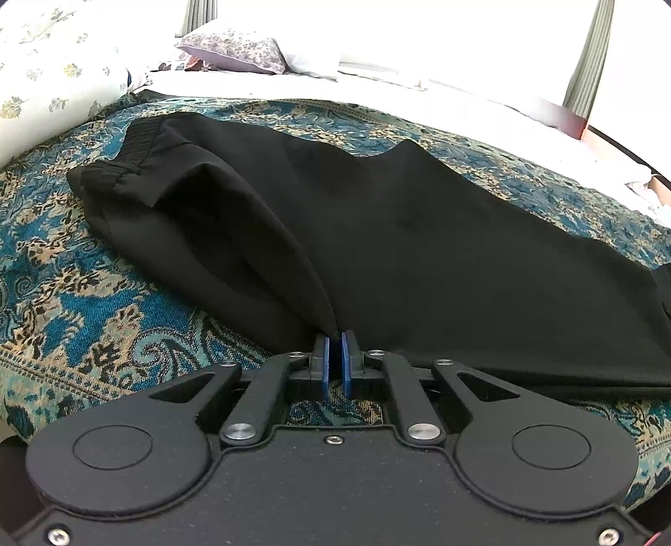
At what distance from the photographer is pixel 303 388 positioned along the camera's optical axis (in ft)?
0.320

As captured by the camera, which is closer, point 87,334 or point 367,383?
point 367,383

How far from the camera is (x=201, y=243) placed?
19.1 centimetres

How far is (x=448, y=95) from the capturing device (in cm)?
112.4

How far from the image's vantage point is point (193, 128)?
285mm

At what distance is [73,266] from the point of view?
0.178 m

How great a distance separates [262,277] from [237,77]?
2.934 feet

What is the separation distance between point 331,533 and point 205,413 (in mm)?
44

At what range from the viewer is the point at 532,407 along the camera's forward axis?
0.063 metres

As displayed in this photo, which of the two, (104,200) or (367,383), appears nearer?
(367,383)

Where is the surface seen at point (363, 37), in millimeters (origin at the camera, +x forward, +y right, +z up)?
(1313, 150, 1190)

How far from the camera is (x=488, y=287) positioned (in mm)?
215

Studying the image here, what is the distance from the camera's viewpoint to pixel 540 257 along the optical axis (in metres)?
0.250

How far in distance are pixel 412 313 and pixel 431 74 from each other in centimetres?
165.5

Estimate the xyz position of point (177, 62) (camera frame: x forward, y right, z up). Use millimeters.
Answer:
(1029, -691, 890)

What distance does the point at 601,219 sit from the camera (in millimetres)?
430

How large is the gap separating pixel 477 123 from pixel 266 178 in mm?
769

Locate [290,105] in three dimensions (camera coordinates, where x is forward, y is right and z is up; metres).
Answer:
(0.507, -0.079, 0.287)

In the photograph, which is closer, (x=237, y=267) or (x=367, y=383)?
(x=367, y=383)

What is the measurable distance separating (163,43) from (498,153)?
5.448ft

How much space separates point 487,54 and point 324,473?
1882mm

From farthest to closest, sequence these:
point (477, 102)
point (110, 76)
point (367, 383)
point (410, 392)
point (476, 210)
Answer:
1. point (477, 102)
2. point (110, 76)
3. point (476, 210)
4. point (367, 383)
5. point (410, 392)

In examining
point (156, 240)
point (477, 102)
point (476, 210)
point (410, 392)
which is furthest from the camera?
point (477, 102)
